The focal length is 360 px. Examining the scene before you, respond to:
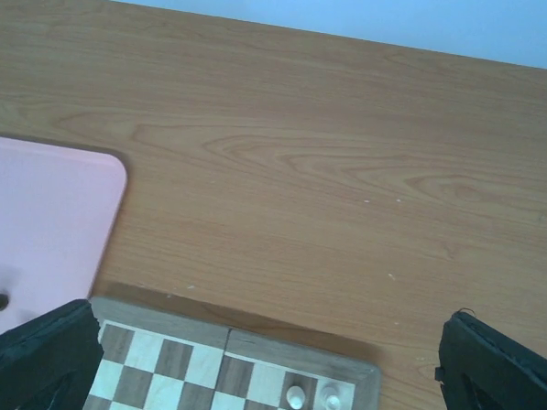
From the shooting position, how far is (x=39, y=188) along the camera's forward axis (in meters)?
0.413

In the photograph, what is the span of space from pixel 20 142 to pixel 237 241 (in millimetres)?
291

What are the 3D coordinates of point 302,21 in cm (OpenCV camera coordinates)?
(3.9, -24.6, 47.5)

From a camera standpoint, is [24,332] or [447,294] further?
[447,294]

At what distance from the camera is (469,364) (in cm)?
7.9

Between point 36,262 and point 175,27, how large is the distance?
34.8 cm

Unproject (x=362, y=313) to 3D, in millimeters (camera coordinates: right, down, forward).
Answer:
(90, 110, 365)

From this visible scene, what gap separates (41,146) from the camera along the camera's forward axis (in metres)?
0.421

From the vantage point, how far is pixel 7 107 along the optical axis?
45.3 centimetres

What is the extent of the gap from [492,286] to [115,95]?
0.492 metres

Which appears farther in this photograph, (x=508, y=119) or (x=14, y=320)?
(x=508, y=119)

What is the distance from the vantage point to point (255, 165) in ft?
1.378

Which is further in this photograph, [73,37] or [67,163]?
[73,37]

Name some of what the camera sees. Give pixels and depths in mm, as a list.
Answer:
- checkered wooden board (249, 342): 334 mm

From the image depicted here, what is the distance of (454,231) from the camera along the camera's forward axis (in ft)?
1.282

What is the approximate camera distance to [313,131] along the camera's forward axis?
0.433 metres

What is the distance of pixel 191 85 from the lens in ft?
1.503

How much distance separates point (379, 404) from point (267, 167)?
26.8 cm
